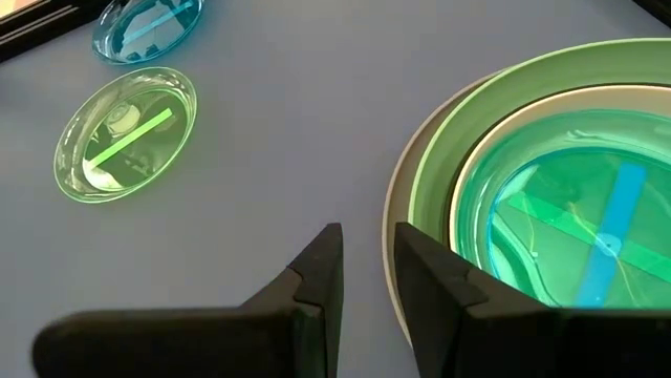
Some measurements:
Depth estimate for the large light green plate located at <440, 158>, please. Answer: 8.9 inches
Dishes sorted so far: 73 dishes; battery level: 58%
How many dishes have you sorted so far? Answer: 73 dishes
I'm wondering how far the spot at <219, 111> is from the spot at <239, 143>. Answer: 2.0 inches
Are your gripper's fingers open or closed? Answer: Slightly open
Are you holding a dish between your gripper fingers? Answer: No, nothing is held
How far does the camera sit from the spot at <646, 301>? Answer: 6.8 inches
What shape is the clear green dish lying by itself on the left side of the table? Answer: Round
